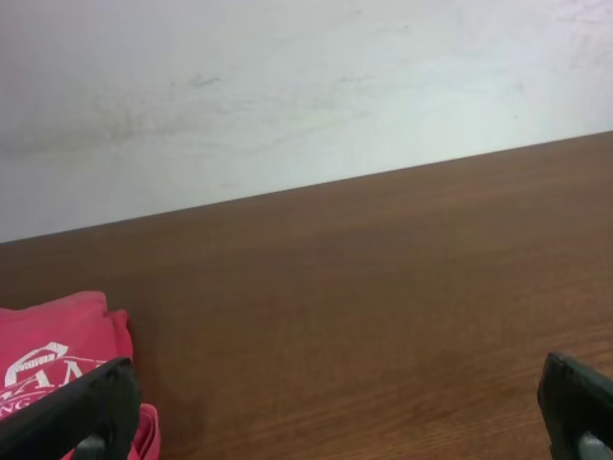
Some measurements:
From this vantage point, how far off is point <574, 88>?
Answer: roughly 0.606 m
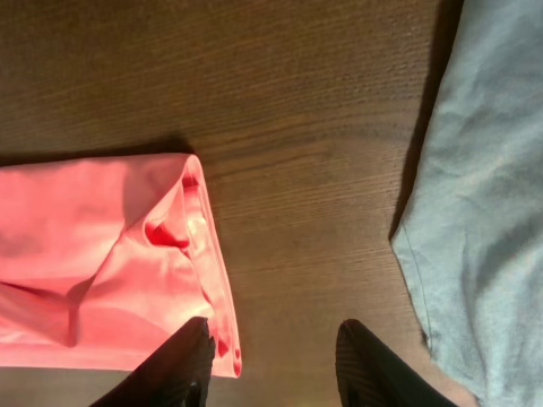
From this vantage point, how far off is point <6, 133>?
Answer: roughly 0.221 m
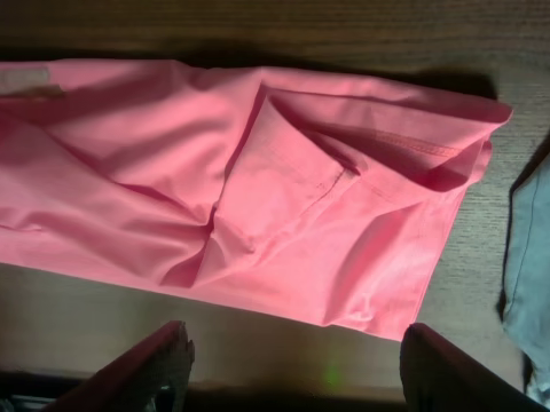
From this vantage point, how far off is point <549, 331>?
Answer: roughly 0.240 m
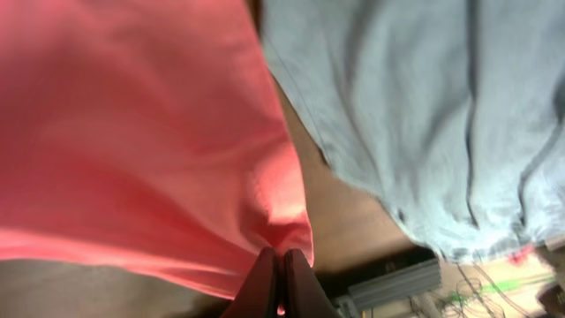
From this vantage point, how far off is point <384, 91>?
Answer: roughly 0.184 m
